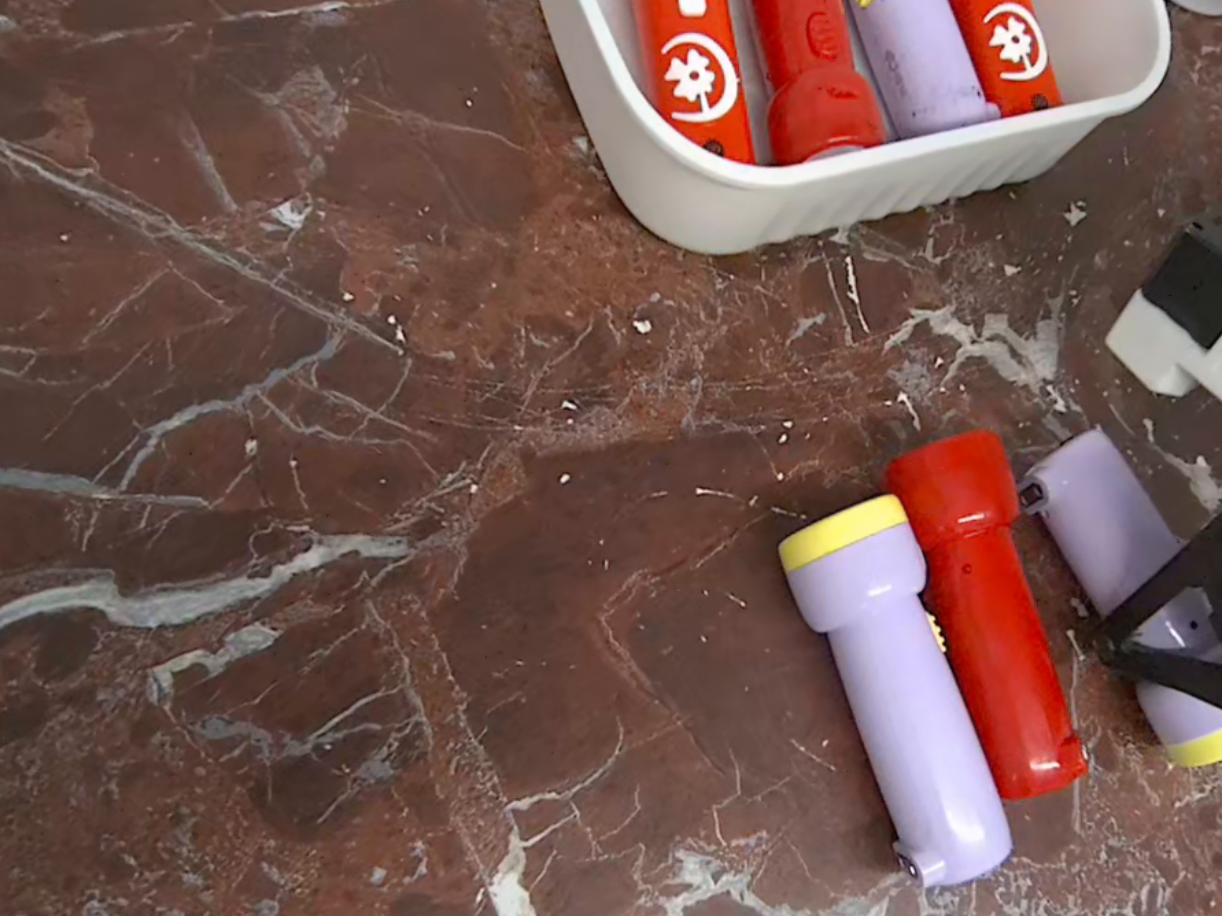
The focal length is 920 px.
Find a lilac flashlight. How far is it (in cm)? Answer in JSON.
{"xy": [853, 556], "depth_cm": 30.2}
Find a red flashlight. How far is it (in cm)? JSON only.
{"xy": [955, 481], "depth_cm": 32.6}
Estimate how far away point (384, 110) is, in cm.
33.3
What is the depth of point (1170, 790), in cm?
36.8
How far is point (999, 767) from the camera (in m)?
0.324
